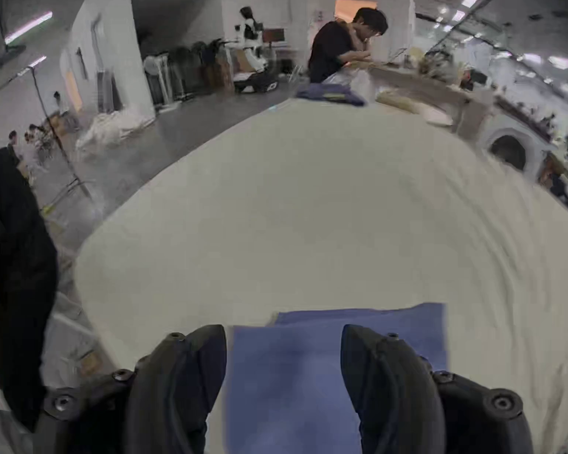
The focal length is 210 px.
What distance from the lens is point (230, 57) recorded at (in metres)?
3.450

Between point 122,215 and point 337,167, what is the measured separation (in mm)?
435

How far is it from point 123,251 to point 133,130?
3.136 meters

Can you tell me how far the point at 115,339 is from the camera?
19.1 centimetres

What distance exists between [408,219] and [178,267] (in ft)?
1.159

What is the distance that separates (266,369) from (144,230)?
29.0cm

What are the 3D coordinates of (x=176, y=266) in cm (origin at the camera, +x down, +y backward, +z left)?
(5.4, -26.3, 14.8)

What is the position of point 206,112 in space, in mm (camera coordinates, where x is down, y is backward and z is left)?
(-1675, -2648, 1118)

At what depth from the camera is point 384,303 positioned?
0.722 ft

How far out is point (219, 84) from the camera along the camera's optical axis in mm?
3548

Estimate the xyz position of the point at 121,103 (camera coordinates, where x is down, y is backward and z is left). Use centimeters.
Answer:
(-190.4, -220.0, 245.5)

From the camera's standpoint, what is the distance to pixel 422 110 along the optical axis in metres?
1.232

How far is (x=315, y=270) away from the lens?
9.98 inches

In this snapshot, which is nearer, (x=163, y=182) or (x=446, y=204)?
(x=446, y=204)

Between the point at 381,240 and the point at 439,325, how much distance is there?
0.142 metres

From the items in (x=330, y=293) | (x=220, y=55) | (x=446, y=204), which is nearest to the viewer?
(x=330, y=293)

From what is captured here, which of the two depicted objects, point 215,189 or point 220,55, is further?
point 220,55

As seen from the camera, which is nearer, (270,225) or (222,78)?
(270,225)

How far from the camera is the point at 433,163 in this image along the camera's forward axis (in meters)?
0.424

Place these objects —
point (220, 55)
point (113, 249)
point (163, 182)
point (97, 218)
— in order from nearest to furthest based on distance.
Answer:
point (113, 249)
point (163, 182)
point (97, 218)
point (220, 55)

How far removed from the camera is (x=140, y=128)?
2398 millimetres

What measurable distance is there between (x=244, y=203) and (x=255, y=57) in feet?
11.545

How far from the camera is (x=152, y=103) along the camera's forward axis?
8.720 ft
